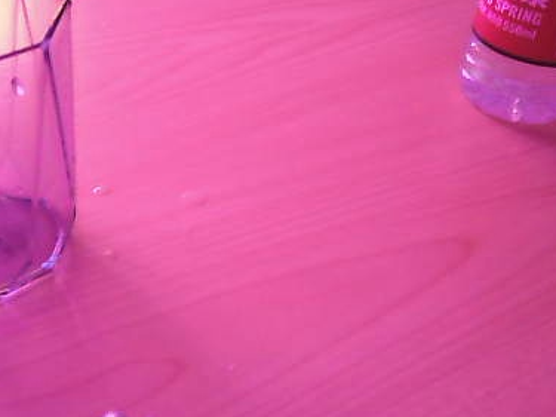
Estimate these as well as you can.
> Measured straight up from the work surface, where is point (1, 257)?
2.1 centimeters
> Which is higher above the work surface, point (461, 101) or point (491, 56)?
point (491, 56)
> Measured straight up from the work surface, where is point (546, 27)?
5.6 centimeters
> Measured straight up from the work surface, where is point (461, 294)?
0.0 centimeters
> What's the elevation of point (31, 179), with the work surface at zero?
5.5 centimeters
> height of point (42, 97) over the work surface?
8.6 centimeters
